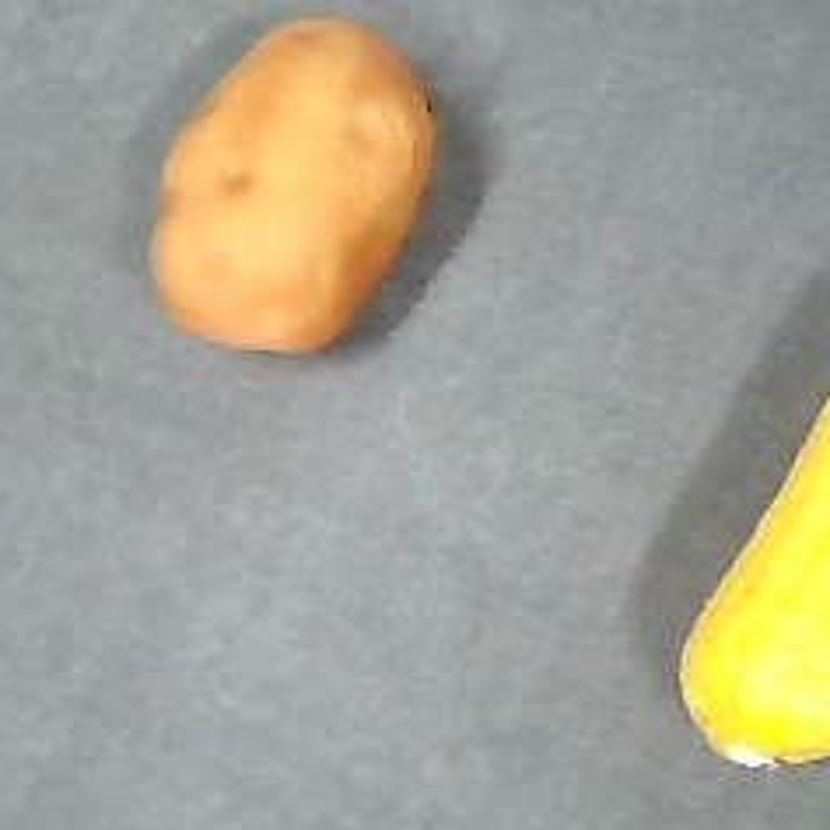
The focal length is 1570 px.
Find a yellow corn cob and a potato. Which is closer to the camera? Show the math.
Yellow corn cob: at (803, 642), depth ≈ 34.3 cm
Potato: at (299, 162), depth ≈ 38.2 cm
Depths: 34.3 < 38.2
Answer: yellow corn cob
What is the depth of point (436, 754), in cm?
39.3
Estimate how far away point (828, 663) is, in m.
0.342
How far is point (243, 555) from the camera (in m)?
0.415
